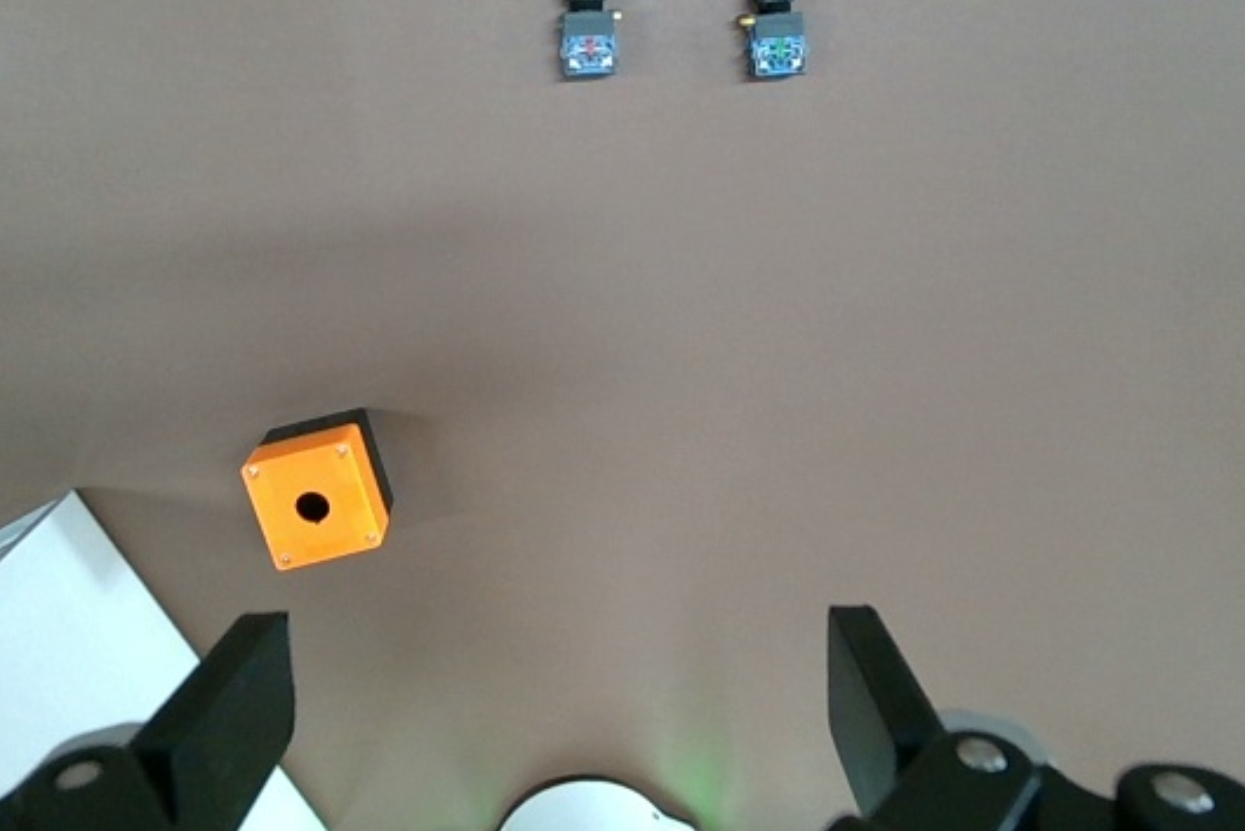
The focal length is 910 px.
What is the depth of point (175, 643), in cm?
65.9
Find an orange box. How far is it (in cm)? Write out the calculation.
Location: (314, 479)
Endpoints: (256, 510), (381, 470)
Size in the image = √((381 − 256)² + (510 − 470)²) = 131 px
Real size ≈ 8.2 cm
Distance = focal length × real size / size in the image = 910 × 8.2 / 131 = 57.0 cm
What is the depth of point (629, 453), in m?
0.67
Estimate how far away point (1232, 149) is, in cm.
65.3
